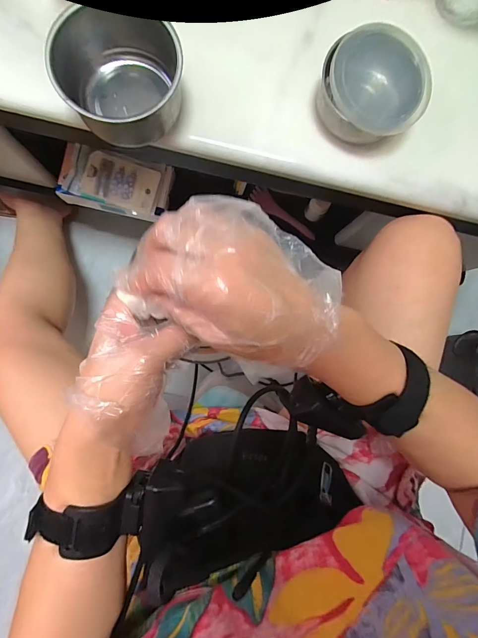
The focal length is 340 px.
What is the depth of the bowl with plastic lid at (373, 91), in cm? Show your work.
Edges: (374, 22), (373, 143)
Real size ≈ 11.9 cm
Size in pixels = √((374 - 373)² + (143 - 22)²) = 121 px
Depth = focal length · real size / size in pixels = 340 · 11.9 / 121 = 33.4 cm
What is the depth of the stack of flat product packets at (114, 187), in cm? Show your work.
Edges: (59, 170), (168, 197)
Real size ≈ 19.1 cm
Size in pixels = √((168 - 59)² + (197 - 170)²) = 112 px
Depth = focal length · real size / size in pixels = 340 · 19.1 / 112 = 58.0 cm
